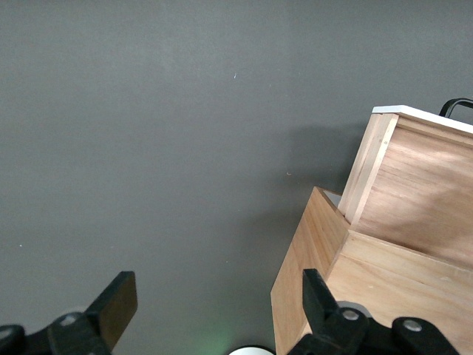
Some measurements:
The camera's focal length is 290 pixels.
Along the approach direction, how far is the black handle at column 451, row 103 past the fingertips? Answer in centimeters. 21.8 centimeters
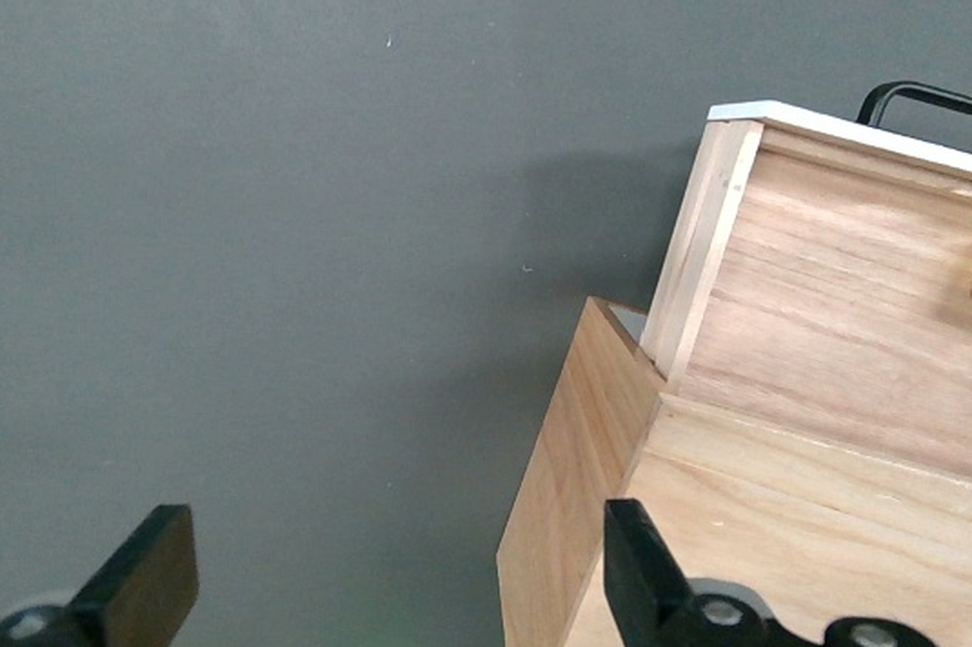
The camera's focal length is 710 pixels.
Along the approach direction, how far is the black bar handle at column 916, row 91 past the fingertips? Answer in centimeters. 24.4 centimeters
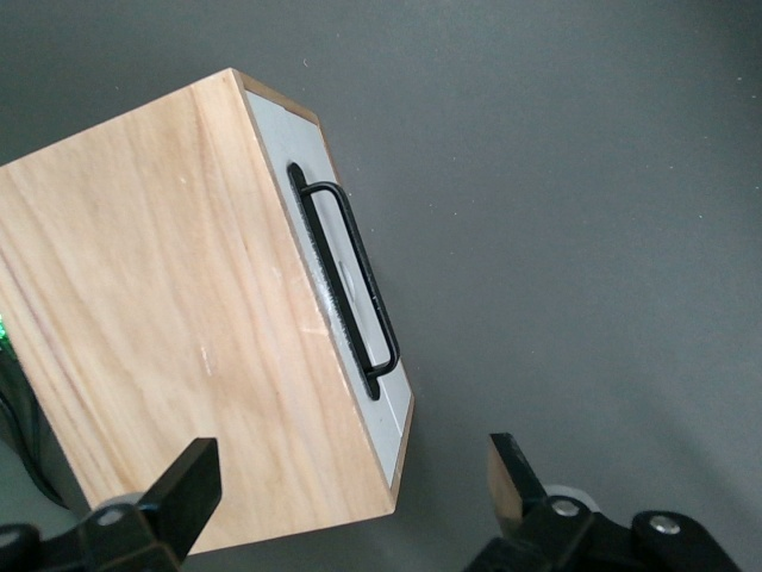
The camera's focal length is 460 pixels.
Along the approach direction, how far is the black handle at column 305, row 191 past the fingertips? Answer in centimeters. 20.5 centimeters
